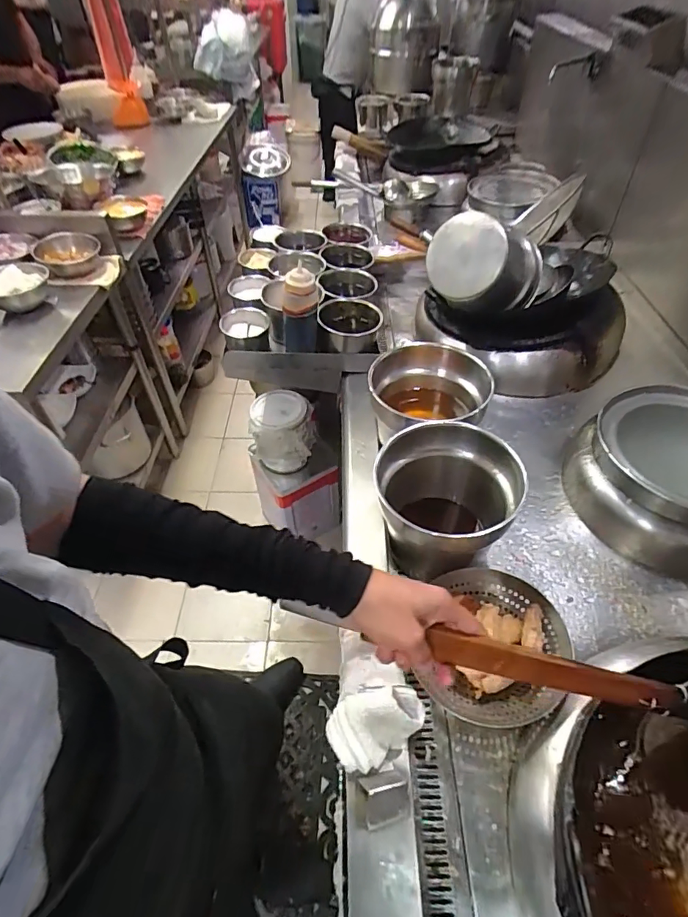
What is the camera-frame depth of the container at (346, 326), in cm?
115.1
